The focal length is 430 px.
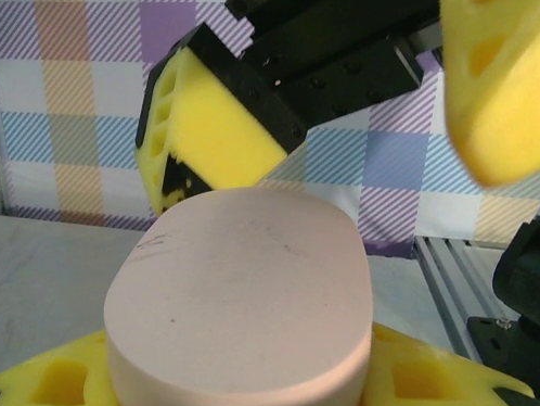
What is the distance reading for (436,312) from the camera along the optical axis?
1.652 feet

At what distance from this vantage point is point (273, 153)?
6.41 inches

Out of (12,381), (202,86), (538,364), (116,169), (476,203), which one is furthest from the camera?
(116,169)

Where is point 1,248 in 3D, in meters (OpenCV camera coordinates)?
(-0.384, 0.065, 0.583)

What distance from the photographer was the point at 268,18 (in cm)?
16.0

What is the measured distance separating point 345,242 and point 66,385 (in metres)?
0.052

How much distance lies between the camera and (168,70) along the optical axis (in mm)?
147

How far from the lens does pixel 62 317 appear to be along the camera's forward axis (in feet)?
1.478

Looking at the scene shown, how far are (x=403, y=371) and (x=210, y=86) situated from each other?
0.110 m

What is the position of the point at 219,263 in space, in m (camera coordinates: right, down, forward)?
(-0.008, 0.010, 0.068)

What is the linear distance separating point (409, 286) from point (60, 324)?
41.3 cm

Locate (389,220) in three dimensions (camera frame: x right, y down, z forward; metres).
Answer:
(0.188, 0.028, 0.688)

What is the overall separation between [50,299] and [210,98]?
43.6cm

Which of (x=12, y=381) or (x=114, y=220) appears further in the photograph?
(x=114, y=220)

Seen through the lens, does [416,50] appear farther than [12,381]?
Yes

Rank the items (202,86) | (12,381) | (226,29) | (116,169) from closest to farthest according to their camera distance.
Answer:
(12,381)
(202,86)
(226,29)
(116,169)

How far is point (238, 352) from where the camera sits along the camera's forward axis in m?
0.051

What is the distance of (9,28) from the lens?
646mm

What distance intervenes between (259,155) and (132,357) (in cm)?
11.3

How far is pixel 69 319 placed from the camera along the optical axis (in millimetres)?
447

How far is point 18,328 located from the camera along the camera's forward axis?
42.9 centimetres

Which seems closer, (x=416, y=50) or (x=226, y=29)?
(x=416, y=50)

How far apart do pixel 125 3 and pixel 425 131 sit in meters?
0.488
